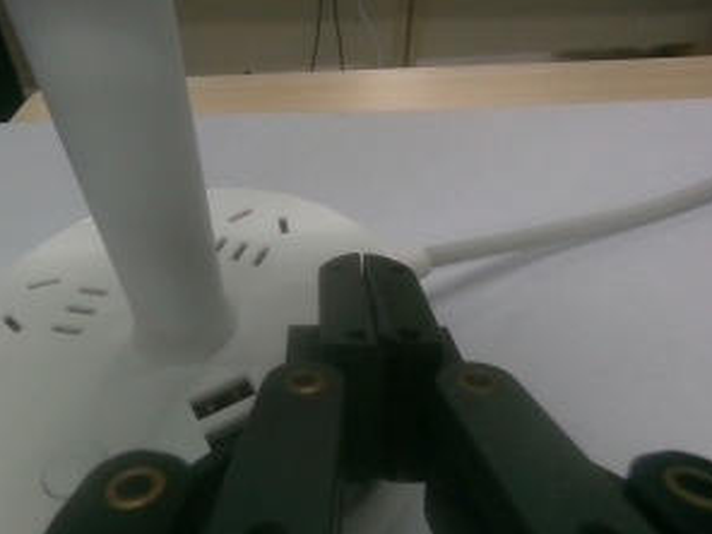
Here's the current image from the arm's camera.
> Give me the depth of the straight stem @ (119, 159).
The straight stem @ (119, 159) sits about 80 millimeters away.
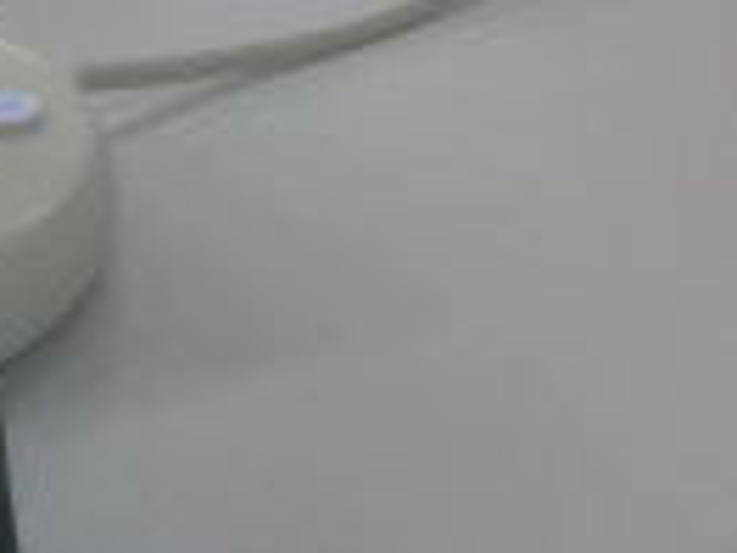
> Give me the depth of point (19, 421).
Point (19, 421) sits about 218 millimeters away.
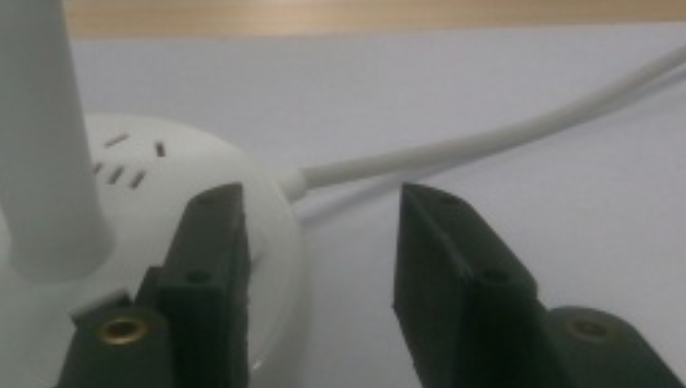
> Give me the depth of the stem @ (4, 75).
The stem @ (4, 75) sits about 96 millimeters away.
